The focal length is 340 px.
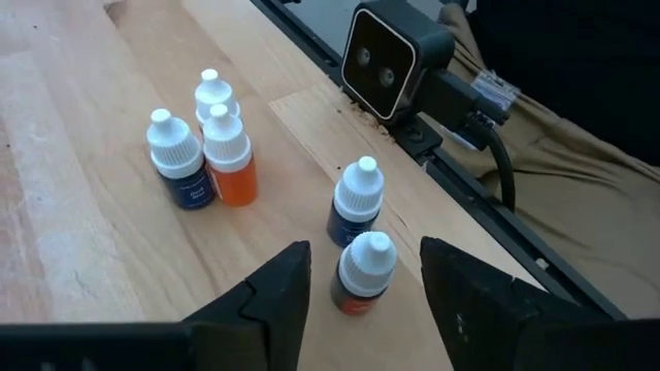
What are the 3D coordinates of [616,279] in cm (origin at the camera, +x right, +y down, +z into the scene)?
(34.7, 11.1, 40.5)

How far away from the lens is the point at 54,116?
166mm

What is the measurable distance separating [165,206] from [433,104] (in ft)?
0.431

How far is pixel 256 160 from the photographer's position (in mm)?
164

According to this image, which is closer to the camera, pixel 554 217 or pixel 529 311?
pixel 529 311

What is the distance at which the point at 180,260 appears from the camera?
0.435ft

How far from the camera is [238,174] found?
13.2 centimetres

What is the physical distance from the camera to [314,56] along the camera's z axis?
21.6cm

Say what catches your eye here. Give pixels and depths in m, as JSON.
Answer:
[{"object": "red bottle", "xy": [360, 280], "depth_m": 0.101}]

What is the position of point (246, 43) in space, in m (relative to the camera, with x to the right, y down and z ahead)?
(-0.055, -0.094, 0.215)

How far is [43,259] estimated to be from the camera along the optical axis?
12.7 cm

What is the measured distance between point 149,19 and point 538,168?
20.27 inches

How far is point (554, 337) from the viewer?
51mm

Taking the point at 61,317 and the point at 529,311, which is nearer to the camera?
the point at 529,311

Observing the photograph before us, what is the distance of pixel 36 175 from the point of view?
5.78 inches

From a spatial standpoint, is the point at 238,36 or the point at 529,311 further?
the point at 238,36

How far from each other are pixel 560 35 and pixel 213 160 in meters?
0.526

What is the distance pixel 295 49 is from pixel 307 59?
12mm
